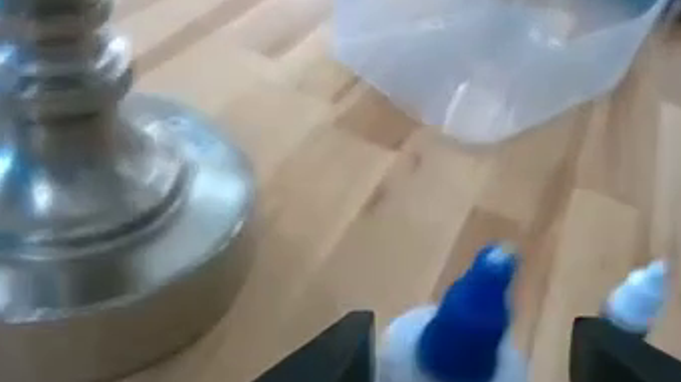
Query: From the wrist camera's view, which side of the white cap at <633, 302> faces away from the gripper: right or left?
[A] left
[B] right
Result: [B] right
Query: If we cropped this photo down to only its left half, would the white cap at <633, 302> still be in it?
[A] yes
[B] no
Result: [B] no
